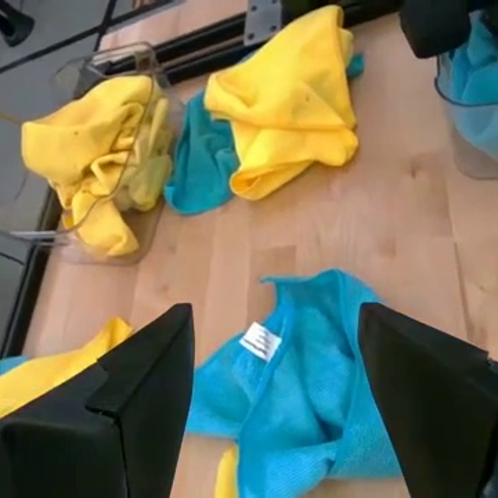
1. Lining up with the blue towel located at (291,403) — what's the left/right and up/down move for the gripper?
3.1 cm to the right, then 15.9 cm down.
2. you need to point at the yellow towel located at (281,97) - up or down in your camera picture?
Up.
3. How much space is there between your fingertips and the yellow cloth located at (103,133)?
44.0 cm.
4. For pointing straight at the white tag located at (260,340), is the needed shift up or down in the camera frame?
Down.
5. Would moving the gripper 8.2 cm in its pointing direction leave it still before the blue towel located at (291,403)? Answer yes or no.
Yes.
6. Along the direction of approach, how far does the yellow towel located at (281,97) lie ahead of the tips?
37.9 cm.
7. Should you shift left or right to be lined up with the yellow towel located at (281,97)?
Right.
8. How much further along its pointing direction must the tool tip go to reach the level of the white tag located at (260,340)?
19.9 cm.
